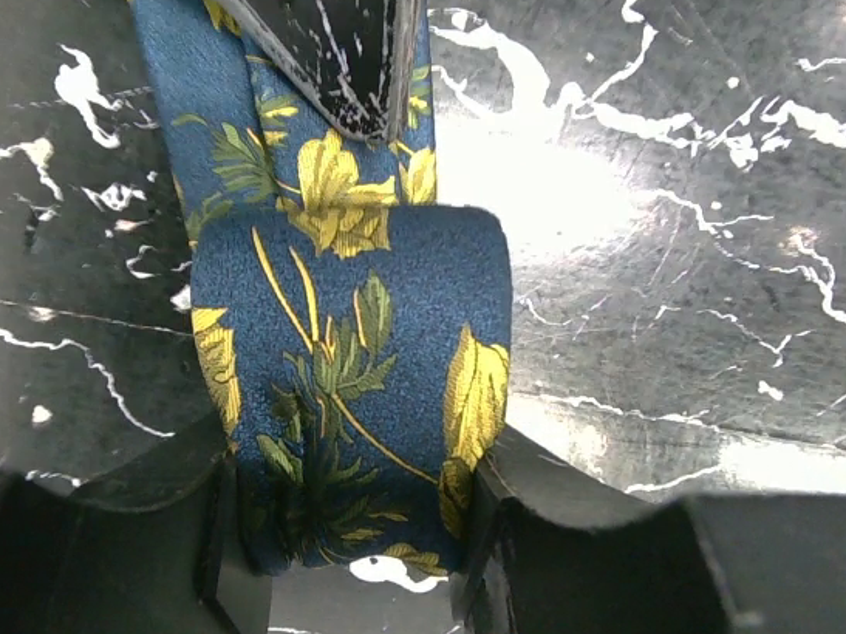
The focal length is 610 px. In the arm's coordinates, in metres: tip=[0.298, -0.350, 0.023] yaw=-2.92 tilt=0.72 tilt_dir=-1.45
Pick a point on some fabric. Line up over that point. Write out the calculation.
Fabric: pixel (351, 299)
Where the gripper would land: (365, 382)
Offset right in the image ≈ -0.007 m
Offset up in the image ≈ 0.028 m
Image right, in the arm's axes = (cos(yaw), sin(yaw)) = (cos(-2.92), sin(-2.92)) = (-0.976, -0.220)
Image up, in the arm's axes = (-sin(yaw), cos(yaw)) = (0.220, -0.976)
Move = offset right × image right + offset up × image up = -0.007 × (-0.976, -0.220) + 0.028 × (0.220, -0.976) = (0.013, -0.026) m
New position = tip + move = (0.298, -0.350) + (0.013, -0.026) = (0.311, -0.376) m
Distance to move = √(0.013² + (-0.026)²) = 0.029 m
Lined up already (within 0.02 m)? 0.029 ≥ 0.02, so no
